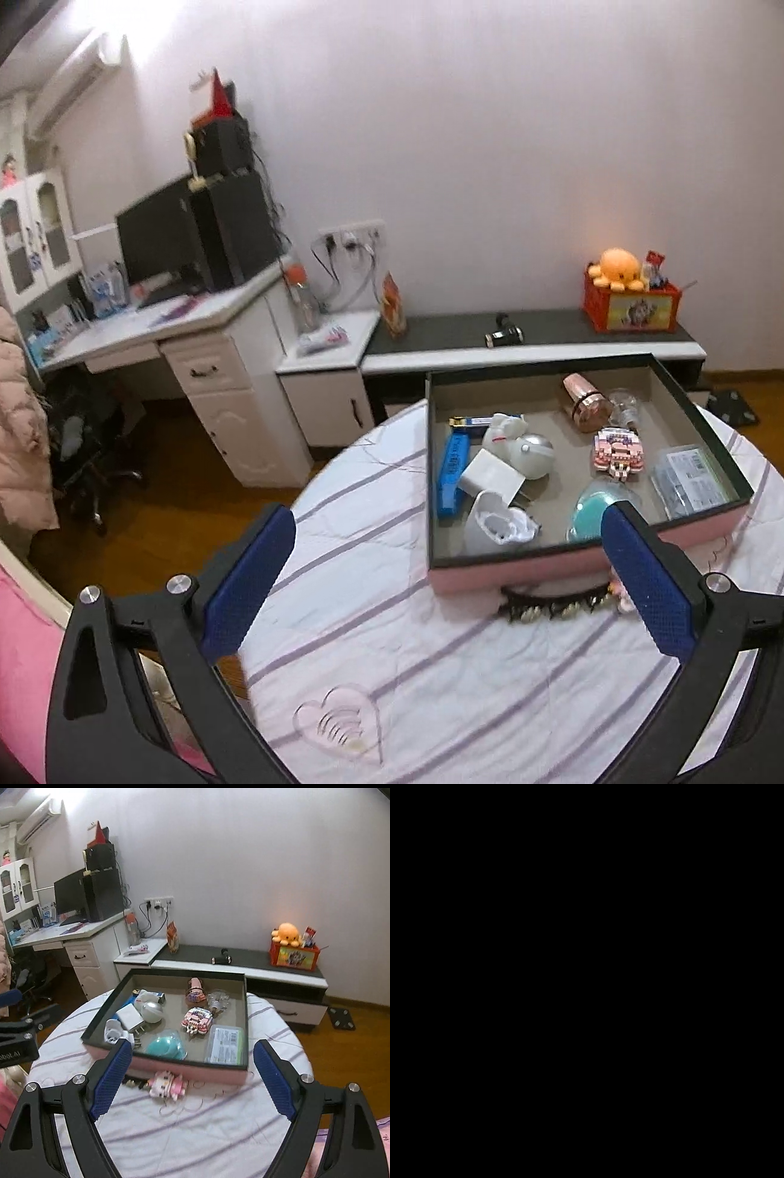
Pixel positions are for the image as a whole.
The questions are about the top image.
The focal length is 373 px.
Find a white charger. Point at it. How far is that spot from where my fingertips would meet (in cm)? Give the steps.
Where the fingertips would meet: at (444, 494), depth ≈ 13.1 cm
White charger: at (492, 474), depth ≈ 31.7 cm
Ahead = object depth − fingertip depth = 31.7 − 13.1 = 18.6 cm
Right of the fingertips ≈ 4.1 cm
Down from the fingertips ≈ 3.2 cm
Total distance = √(ahead² + right² + down²) = √(18.6² + 4.1² + 3.2²) = 19.3 cm
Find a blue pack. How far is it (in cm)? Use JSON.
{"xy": [452, 477], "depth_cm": 33.8}
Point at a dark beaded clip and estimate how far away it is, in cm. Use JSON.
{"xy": [545, 608], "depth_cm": 24.3}
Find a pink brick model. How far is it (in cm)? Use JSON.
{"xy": [618, 454], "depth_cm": 32.5}
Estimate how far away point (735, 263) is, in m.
1.156
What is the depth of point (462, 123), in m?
0.983
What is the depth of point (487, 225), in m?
1.201
